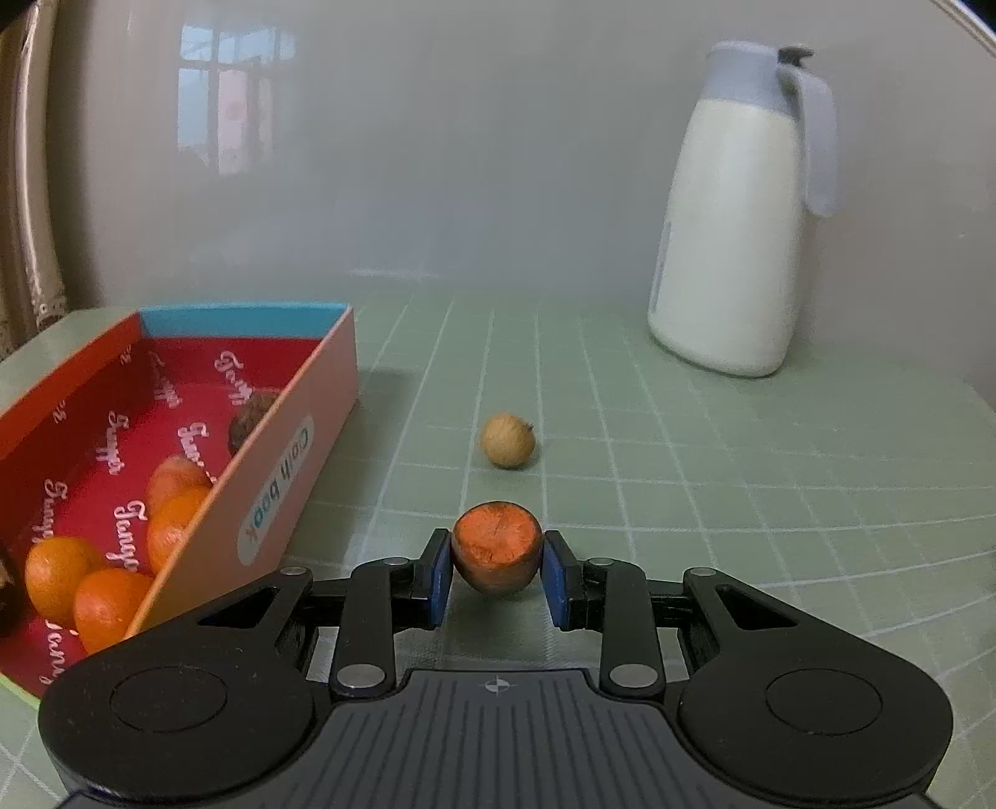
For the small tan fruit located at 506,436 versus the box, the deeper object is the box.
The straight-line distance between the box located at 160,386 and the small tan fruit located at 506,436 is 25.1 cm.
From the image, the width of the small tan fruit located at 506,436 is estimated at 2.7 cm.
